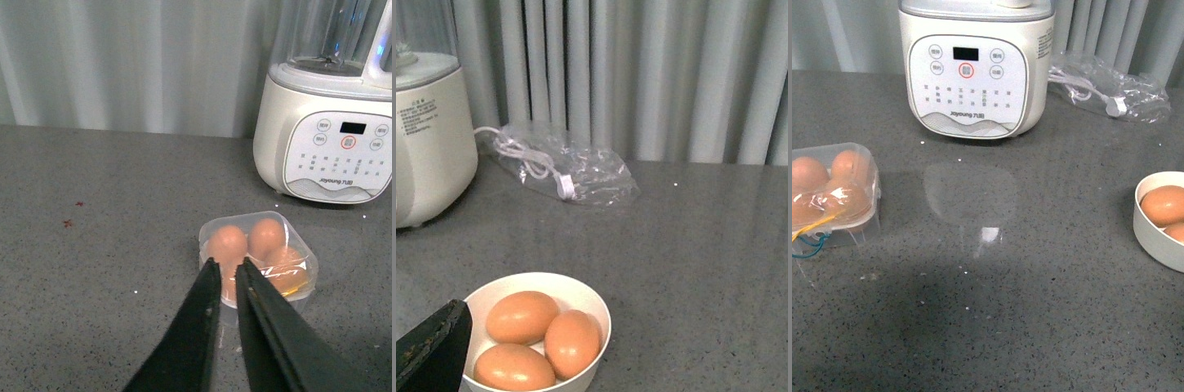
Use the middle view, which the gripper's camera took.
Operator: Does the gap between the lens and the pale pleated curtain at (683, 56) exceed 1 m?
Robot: No
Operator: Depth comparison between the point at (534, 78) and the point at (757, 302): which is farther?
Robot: The point at (534, 78) sits farther back.
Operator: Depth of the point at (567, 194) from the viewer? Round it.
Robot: It's roughly 0.55 m from the lens.
